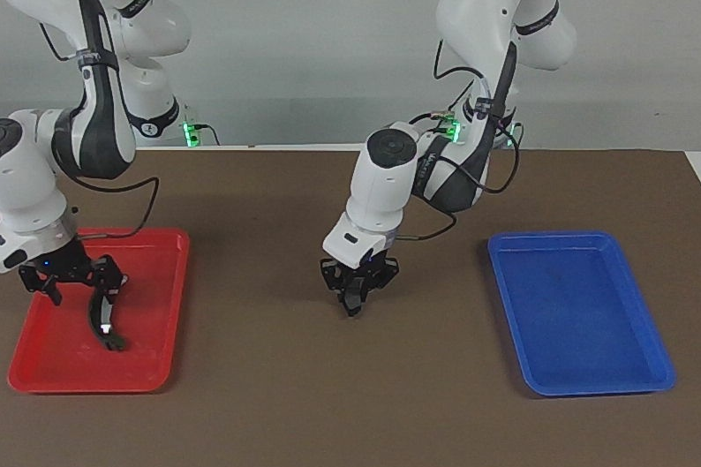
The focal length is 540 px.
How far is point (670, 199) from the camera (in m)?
1.183
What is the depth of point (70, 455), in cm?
84.2
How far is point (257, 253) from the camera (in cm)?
107.4
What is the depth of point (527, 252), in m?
1.079
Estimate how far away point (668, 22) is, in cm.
172.5
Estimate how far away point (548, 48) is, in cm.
109.9
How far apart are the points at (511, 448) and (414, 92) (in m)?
1.362
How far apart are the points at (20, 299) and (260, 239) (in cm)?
45.5
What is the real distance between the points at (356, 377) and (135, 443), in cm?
37.1
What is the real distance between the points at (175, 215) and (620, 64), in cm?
160.1
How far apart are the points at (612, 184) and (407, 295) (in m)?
0.561
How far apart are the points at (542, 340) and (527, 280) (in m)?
0.128
